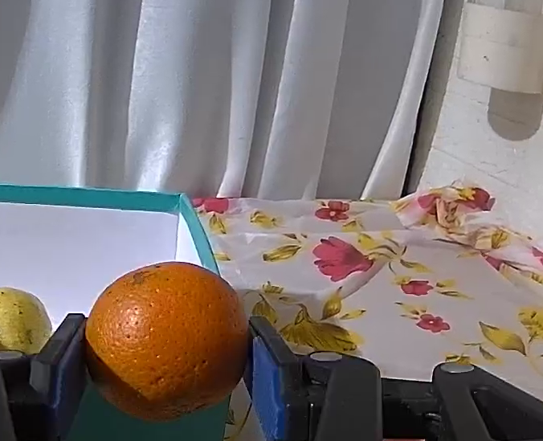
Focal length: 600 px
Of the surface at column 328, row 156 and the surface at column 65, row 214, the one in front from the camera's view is the surface at column 65, row 214.
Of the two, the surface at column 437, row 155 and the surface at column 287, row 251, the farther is the surface at column 437, row 155.
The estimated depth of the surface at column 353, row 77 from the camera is 70 centimetres.
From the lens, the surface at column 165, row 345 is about 11 centimetres away.
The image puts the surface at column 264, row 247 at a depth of 59 centimetres.
